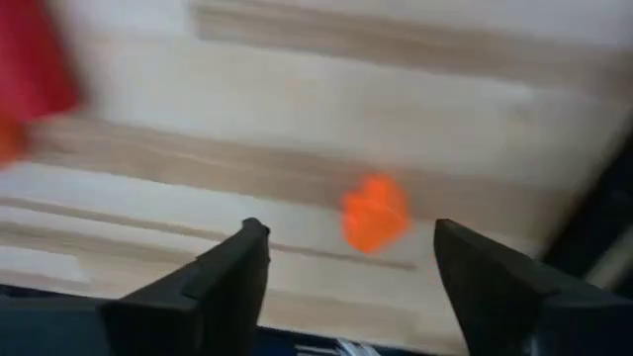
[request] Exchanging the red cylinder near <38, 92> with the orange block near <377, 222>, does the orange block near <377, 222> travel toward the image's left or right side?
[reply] left
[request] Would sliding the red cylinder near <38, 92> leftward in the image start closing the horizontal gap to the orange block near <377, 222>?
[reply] no
